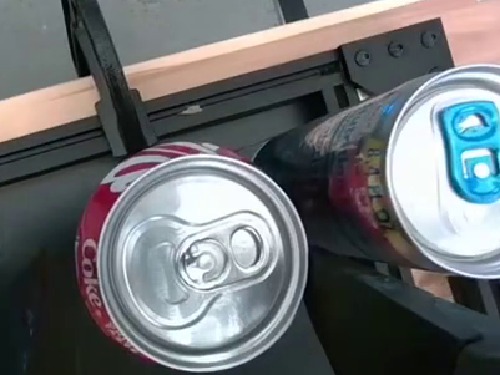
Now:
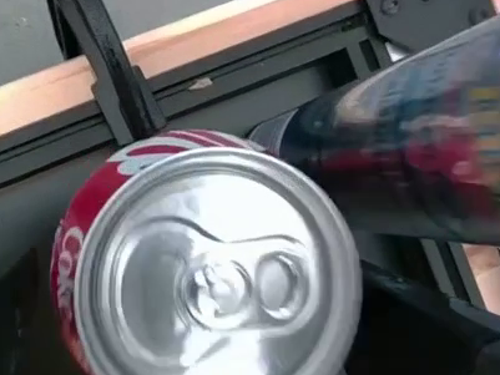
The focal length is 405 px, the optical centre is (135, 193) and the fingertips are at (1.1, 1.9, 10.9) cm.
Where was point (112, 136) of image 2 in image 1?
[109, 148]
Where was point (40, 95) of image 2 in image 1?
[50, 107]
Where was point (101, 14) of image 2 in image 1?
[108, 46]
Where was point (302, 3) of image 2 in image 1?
[288, 47]
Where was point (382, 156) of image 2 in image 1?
[315, 184]
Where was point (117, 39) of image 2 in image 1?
[120, 67]
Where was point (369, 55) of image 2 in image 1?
[342, 98]
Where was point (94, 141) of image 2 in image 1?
[94, 151]
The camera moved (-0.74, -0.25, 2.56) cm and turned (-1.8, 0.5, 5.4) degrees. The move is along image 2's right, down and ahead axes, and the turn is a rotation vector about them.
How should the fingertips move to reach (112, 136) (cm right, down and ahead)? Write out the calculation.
In image 1: (109, 148)
Lens distortion: small, but the parallax is too slight for a reliable depth
Estimated depth ≈ 17.9 cm
Right of the camera = (x − centre x) × depth ÷ focal length = (112 − 135) × 17.9 ÷ 405 = -1.0 cm
Down from the camera = (y − centre y) × depth ÷ focal length = (136 − 193) × 17.9 ÷ 405 = -2.5 cm
Offset = (right, down, depth) − fingertips = (-1.0, -2.5, 17.9) − (1.1, 1.9, 10.9) = (-2.1, -4.4, 7.0) cm
Between the fingers? no
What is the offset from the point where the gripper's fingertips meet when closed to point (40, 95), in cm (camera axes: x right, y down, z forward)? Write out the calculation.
In image 1: (50, 107)
Lens distortion: small
Without the rotation = (50, 107) rotated by (1.8, -0.5, -5.4) degrees = (37, 102)
Parallax in y = 102 − 95 = 7 px, too small to triangulate
Estimated depth ≈ 19.0 cm
Right of the camera = (x − centre x) × depth ÷ focal length = (40 − 135) × 19.0 ÷ 405 = -4.5 cm
Down from the camera = (y − centre y) × depth ÷ focal length = (95 − 193) × 19.0 ÷ 405 = -4.6 cm
Offset = (right, down, depth) − fingertips = (-4.5, -4.6, 19.0) − (1.1, 1.9, 10.9) = (-5.6, -6.5, 8.1) cm
Between the fingers? no
